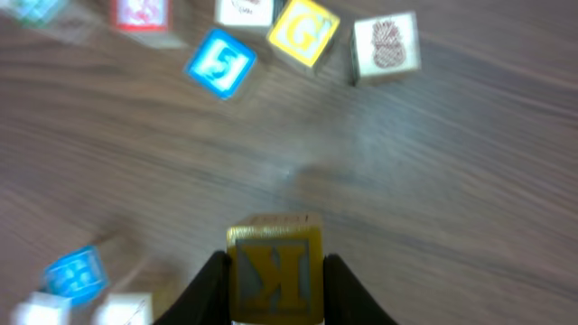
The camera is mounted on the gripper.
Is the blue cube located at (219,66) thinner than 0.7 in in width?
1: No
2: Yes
1: No
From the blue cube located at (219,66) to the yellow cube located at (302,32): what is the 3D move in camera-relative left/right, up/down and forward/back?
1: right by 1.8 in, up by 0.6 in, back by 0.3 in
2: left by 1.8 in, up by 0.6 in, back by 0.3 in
1: right by 1.8 in, up by 0.6 in, back by 0.3 in
